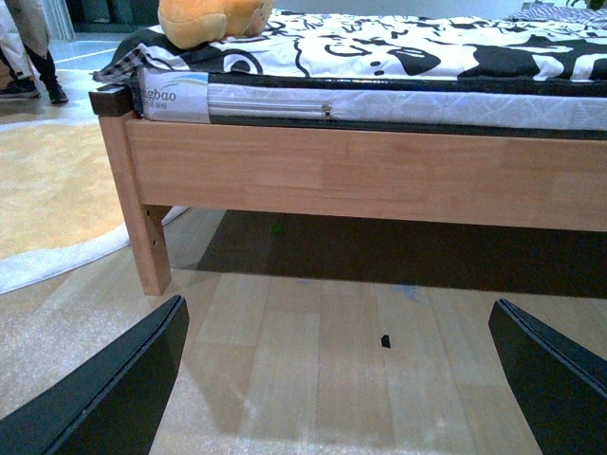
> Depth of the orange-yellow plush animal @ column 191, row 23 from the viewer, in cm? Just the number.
61.0
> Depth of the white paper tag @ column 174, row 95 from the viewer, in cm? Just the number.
64.1
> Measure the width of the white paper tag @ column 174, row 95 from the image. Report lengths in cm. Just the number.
8.3
